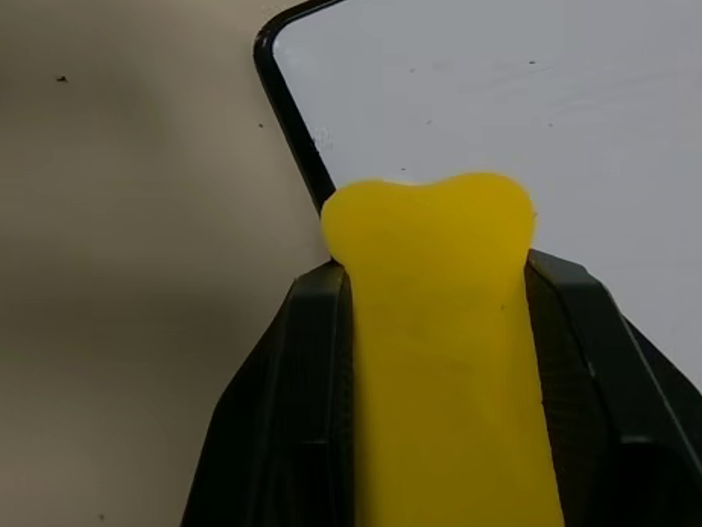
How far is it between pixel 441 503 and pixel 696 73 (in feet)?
0.336

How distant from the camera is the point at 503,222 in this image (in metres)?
0.096

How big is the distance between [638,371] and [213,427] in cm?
4.7

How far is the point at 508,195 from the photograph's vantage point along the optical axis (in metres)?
0.098

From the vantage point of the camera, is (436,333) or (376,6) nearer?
(436,333)

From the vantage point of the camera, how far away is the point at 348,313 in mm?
88

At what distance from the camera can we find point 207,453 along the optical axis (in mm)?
64

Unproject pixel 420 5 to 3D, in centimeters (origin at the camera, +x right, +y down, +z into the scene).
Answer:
(1.6, -5.8, 13.1)

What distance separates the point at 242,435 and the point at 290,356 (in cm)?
1.2

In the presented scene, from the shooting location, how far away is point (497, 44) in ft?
0.420

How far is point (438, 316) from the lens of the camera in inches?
3.52

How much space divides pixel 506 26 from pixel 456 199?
0.181 ft

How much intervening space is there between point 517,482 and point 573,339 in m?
0.021

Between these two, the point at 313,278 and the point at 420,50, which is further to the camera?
the point at 420,50

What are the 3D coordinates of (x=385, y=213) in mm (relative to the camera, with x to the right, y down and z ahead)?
(6, -8, 96)

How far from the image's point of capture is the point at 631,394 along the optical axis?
64 millimetres

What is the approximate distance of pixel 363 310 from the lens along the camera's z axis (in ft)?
0.299

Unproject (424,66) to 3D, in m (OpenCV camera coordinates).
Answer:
(0.016, -0.043, 0.128)

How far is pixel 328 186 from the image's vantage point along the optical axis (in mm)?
124

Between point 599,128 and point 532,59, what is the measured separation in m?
0.021

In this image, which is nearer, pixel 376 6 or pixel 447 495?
pixel 447 495
